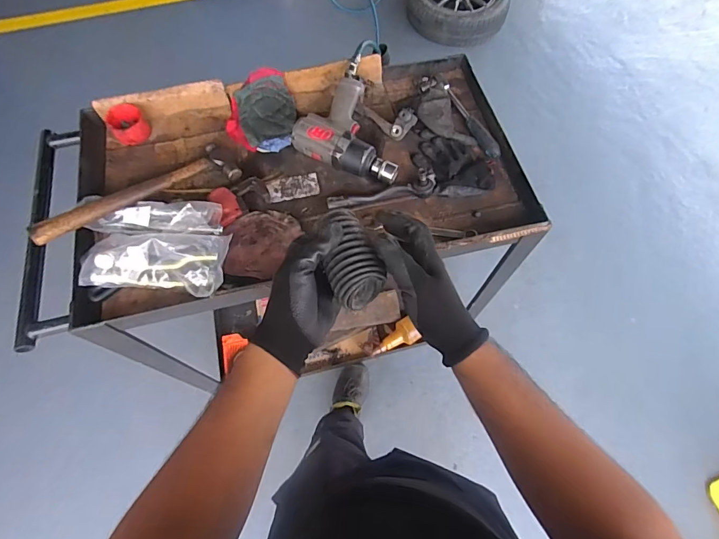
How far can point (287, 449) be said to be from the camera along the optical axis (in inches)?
53.90

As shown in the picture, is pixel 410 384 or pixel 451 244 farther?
pixel 410 384

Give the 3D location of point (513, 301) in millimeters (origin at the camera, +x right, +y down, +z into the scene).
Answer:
(585, 120, 1526)

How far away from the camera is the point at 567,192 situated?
1930 mm

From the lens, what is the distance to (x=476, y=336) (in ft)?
1.321

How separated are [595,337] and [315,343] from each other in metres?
1.412

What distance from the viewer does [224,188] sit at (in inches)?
30.42

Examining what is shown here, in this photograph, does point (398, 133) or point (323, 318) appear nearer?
point (323, 318)

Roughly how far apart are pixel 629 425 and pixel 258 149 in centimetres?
150.5

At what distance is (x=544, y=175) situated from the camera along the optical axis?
2.017 meters

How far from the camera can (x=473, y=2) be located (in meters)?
2.206

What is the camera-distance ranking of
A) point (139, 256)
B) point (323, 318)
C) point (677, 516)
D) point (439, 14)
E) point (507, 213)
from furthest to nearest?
point (439, 14) → point (677, 516) → point (507, 213) → point (139, 256) → point (323, 318)

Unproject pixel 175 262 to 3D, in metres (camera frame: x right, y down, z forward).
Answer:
(-0.301, -0.013, 0.688)

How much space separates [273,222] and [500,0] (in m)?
2.271

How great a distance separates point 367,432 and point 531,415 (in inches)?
46.66

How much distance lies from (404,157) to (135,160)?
21.12 inches

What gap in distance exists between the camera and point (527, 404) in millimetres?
365

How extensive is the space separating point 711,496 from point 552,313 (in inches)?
29.79

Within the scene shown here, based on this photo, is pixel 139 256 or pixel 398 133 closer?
pixel 139 256

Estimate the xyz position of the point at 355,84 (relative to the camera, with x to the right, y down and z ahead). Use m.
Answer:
(-0.007, -0.377, 0.818)

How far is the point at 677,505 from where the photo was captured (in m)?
1.331

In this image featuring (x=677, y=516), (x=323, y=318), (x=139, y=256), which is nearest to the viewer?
(x=323, y=318)

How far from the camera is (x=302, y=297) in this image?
41.5cm
